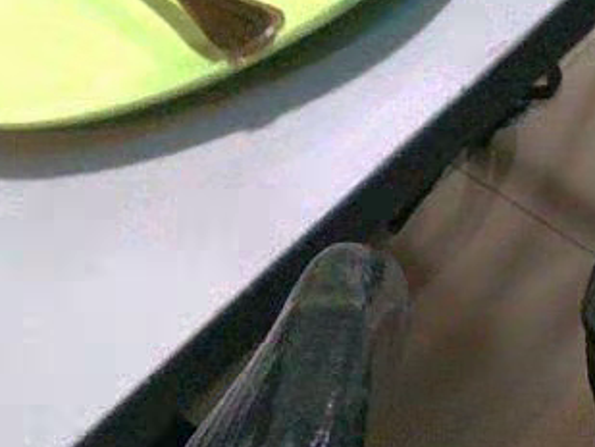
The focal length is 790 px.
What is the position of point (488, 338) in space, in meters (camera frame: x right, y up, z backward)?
(0.206, -0.125, -0.838)

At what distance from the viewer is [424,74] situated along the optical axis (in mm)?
192

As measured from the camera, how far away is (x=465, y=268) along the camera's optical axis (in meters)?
0.895

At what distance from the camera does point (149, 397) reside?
17.8cm

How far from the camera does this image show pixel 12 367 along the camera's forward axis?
7.55 inches

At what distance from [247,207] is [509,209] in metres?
0.769

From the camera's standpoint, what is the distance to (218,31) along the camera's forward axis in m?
0.208

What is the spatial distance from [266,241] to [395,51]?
0.063 meters

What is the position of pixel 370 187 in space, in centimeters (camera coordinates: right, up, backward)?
(1.7, 0.8, -18.5)

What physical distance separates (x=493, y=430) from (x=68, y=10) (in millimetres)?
649

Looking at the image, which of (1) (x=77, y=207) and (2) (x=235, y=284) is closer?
(2) (x=235, y=284)

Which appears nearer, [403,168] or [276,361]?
[276,361]

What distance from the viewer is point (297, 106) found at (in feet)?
0.677

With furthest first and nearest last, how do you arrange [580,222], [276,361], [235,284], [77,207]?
[580,222] > [77,207] > [235,284] > [276,361]

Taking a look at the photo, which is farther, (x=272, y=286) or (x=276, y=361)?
(x=272, y=286)

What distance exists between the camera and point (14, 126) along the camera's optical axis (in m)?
0.231

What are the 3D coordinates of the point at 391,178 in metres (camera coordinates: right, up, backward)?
(0.023, 0.011, -0.187)

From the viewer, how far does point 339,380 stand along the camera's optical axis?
0.069m

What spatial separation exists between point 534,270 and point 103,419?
0.746m

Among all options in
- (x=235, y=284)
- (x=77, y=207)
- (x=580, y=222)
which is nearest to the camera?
(x=235, y=284)

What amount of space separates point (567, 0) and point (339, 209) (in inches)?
3.14

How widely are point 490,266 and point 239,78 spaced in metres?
0.704

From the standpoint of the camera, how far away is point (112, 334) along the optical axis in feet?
0.605
